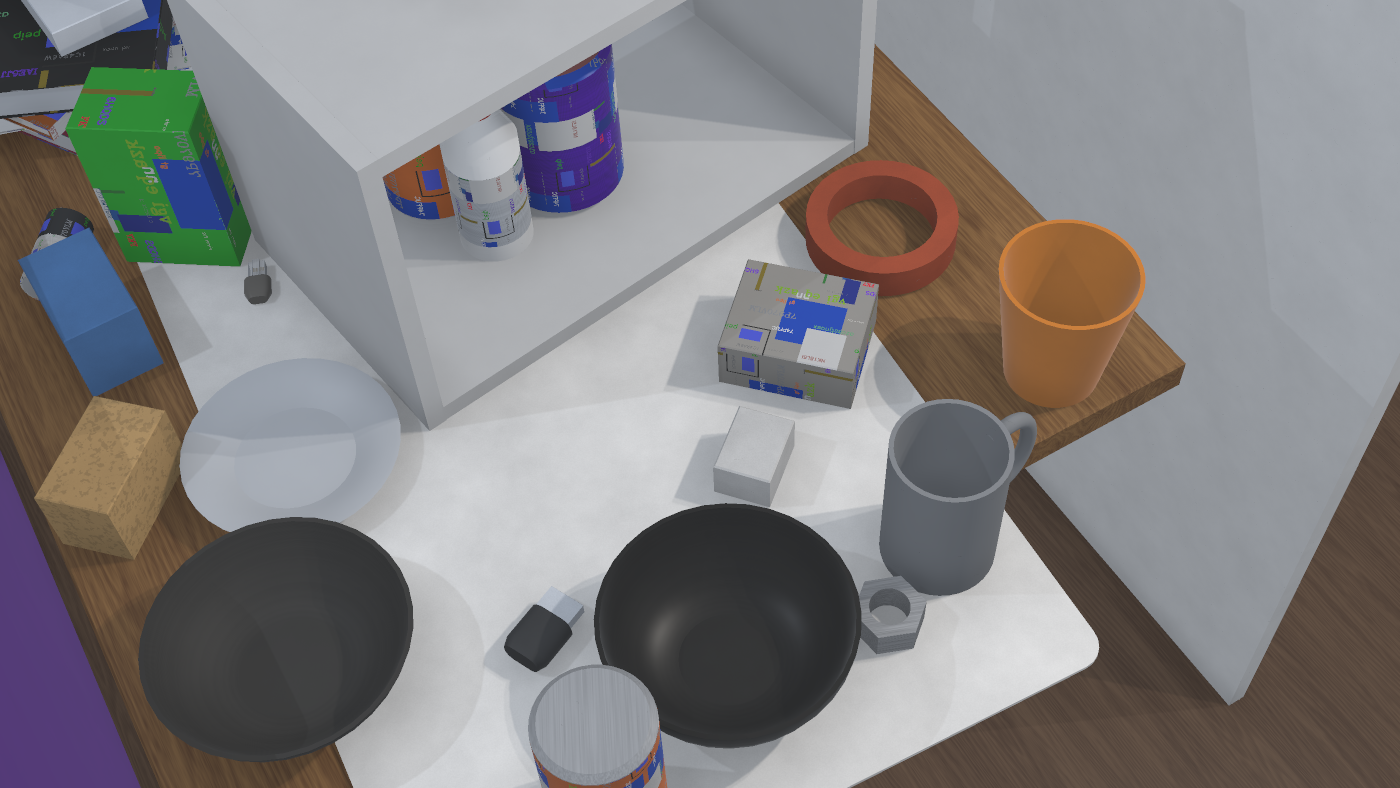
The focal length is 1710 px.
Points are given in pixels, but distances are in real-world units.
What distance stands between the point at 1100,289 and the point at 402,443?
46.3 cm

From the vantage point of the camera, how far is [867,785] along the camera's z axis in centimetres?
175.4

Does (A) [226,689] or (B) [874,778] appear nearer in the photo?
(A) [226,689]

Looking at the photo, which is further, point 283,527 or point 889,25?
point 889,25

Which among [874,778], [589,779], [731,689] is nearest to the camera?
[589,779]

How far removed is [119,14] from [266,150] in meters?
0.255

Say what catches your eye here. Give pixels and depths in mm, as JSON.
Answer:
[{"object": "cup", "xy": [1064, 292], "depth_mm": 1118}, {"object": "nut", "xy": [899, 599], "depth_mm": 1017}]

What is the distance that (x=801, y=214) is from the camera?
48.05 inches

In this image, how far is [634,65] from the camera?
1.294 m

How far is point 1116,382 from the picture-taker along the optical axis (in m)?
1.123

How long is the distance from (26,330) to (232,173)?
18.3 cm

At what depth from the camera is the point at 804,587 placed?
39.89 inches

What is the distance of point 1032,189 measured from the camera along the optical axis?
5.529 feet

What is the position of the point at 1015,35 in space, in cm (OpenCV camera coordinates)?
(29.4, -33.4, 158.9)

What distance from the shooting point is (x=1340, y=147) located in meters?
1.262

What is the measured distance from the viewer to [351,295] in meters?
1.082

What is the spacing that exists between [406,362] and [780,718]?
32.0 cm

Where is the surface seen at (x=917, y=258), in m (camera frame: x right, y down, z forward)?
(0.147, -0.092, 1.157)
